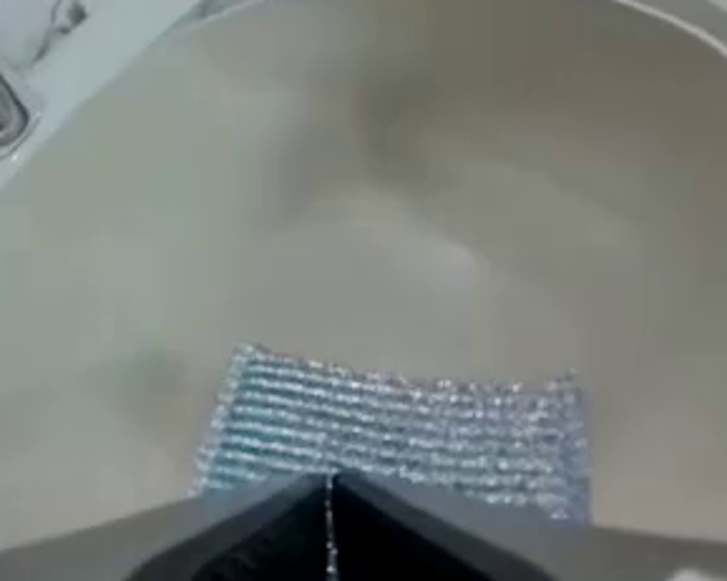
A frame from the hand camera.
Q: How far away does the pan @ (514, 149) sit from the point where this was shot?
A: about 16 centimeters
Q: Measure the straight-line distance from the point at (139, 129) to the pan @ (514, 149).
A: about 17 centimeters
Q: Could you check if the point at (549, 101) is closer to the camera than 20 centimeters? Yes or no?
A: yes
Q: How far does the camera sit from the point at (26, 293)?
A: about 13 centimeters
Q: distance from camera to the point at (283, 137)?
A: about 18 centimeters
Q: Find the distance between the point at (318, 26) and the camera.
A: about 15 centimeters
